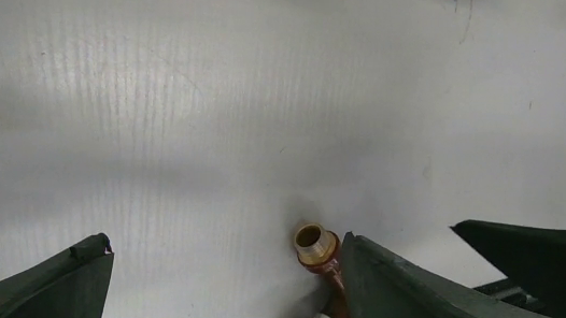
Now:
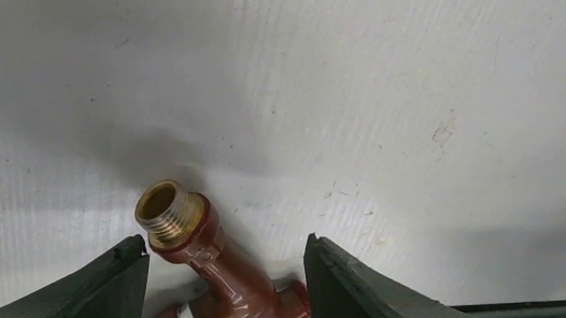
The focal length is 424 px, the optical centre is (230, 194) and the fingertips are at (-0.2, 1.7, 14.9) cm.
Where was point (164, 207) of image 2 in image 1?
[314, 239]
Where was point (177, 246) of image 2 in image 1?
[322, 262]
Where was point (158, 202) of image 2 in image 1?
[307, 236]
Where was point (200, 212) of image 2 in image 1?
[333, 241]
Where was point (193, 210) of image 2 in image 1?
[329, 240]
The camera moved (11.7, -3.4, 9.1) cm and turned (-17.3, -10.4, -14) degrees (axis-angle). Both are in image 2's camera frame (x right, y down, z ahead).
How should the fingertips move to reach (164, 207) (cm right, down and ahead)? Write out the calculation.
In image 1: (314, 239)
Lens distortion: small
Corrected for the turn = (314, 239) rotated by (17.3, 10.4, 14) degrees = (400, 140)
Disparity in x = 400 - 164 = 236 px
Pixels from centre = 400 - 230 = 170 px
Depth = (focal length * move right - pixels from centre * move ahead) / disparity = (424 * 11.7 - 170 * 9.1) / 236 = (4960.8 - 1547) / 236 = 3413.8 / 236 = 14.5 cm
Right of the camera = (x - centre x) * depth / focal length = (164 - 230) * 14.5 / 424 = -2.3 cm
Down from the camera = (y - centre y) * depth / focal length = (207 - 194) * 14.5 / 424 = 0.4 cm
From the fingertips = (right, down, depth) - fingertips = (-2.3, 0.4, 14.5) - (-0.2, 1.7, 14.9) = (-2.1, -1.3, -0.4) cm
Is that point where the fingertips would close? maybe
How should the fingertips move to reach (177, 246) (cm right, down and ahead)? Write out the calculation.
In image 1: (322, 262)
Lens distortion: small
Corrected for the turn = (322, 262) rotated by (17.3, 10.4, 14) degrees = (401, 165)
Disparity in x = 401 - 177 = 224 px
Pixels from centre = 401 - 230 = 171 px
Depth = (focal length * move right - pixels from centre * move ahead) / disparity = (424 * 11.7 - 171 * 9.1) / 224 = (4960.8 - 1556.1) / 224 = 3404.7 / 224 = 15.2 cm
Right of the camera = (x - centre x) * depth / focal length = (177 - 230) * 15.2 / 424 = -1.9 cm
Down from the camera = (y - centre y) * depth / focal length = (246 - 194) * 15.2 / 424 = 1.9 cm
From the fingertips = (right, down, depth) - fingertips = (-1.9, 1.9, 15.2) - (-0.2, 1.7, 14.9) = (-1.7, 0.2, 0.3) cm
Is that point where the fingertips would close? yes
